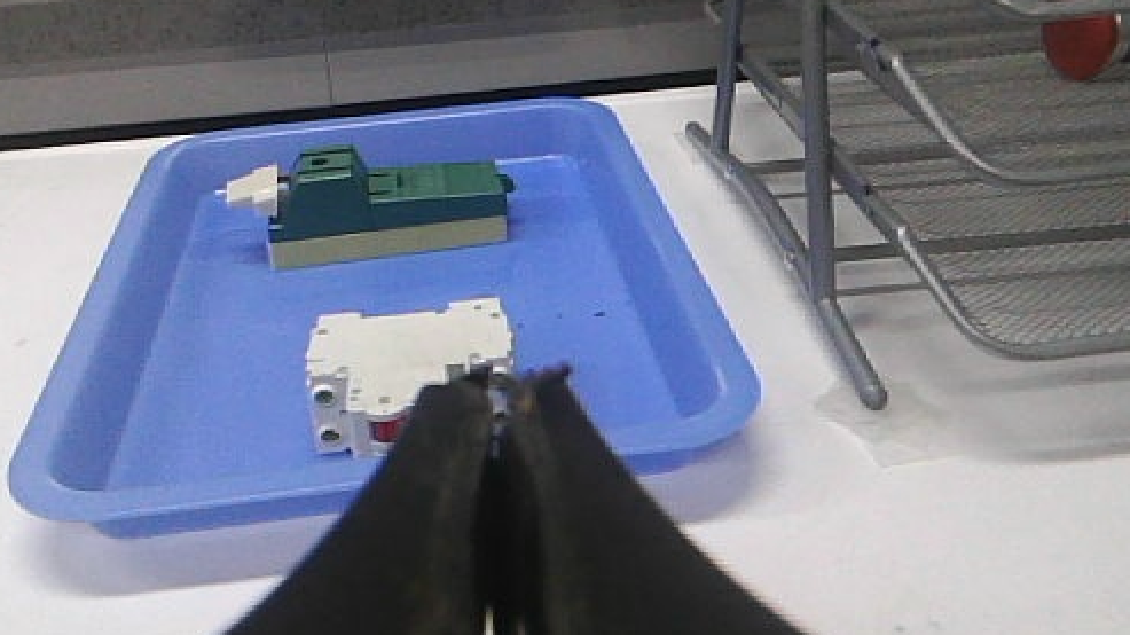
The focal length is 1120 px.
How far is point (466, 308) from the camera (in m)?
0.447
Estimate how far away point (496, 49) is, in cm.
73.7
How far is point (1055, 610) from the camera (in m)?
0.341
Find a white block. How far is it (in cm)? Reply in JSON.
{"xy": [402, 367], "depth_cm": 41.3}
